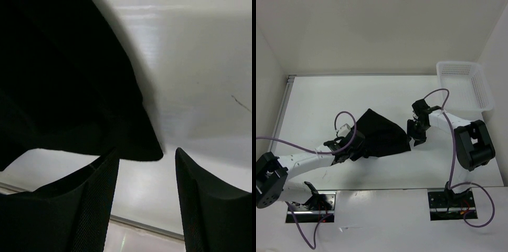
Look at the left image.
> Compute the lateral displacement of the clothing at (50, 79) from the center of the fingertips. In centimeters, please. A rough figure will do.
left: 6
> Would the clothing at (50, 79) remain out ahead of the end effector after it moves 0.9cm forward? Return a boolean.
true
